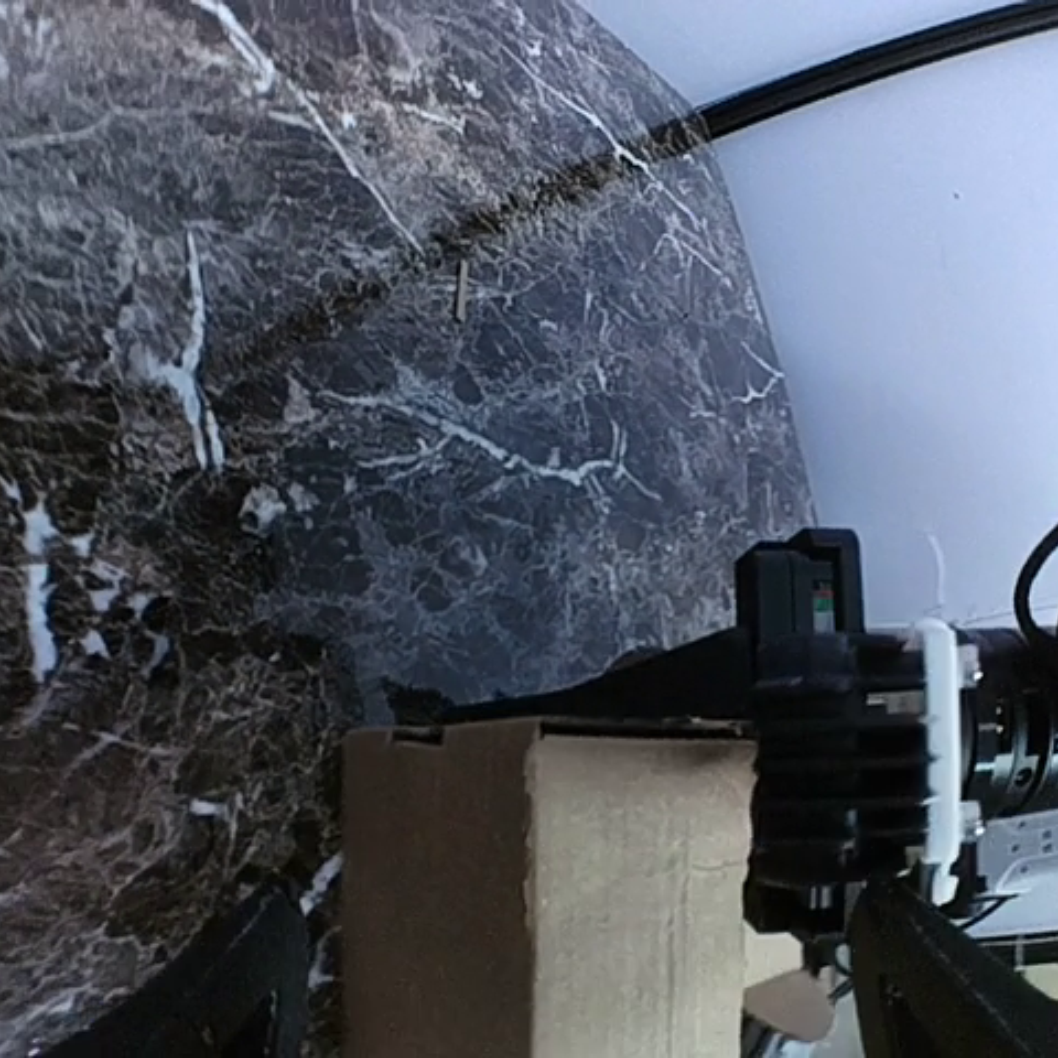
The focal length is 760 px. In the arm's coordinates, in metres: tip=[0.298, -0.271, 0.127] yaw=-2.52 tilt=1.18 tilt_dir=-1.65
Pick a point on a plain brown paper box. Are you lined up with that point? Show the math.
Plain brown paper box: pixel (547, 871)
Going straight down, the gripper lands at: (171, 859)
Error right in the image ≈ 0.021 m
Error up in the image ≈ 0.006 m
Image right, in the arm's axes = (cos(yaw), sin(yaw)) = (cos(-2.52), sin(-2.52)) = (-0.813, -0.582)
Image up, in the arm's axes = (-sin(yaw), cos(yaw)) = (0.582, -0.813)
Move = error right * image right + error up * image up = 0.021 * (-0.813, -0.582) + 0.006 * (0.582, -0.813) = (-0.014, -0.017) m
New position = tip + move = (0.298, -0.271) + (-0.014, -0.017) = (0.284, -0.288) m
Length of the move = sqrt((-0.014)^2 + (-0.017)^2) = 0.022 m
Lined up (within 0.02 m)? 0.022 >= 0.02, so no
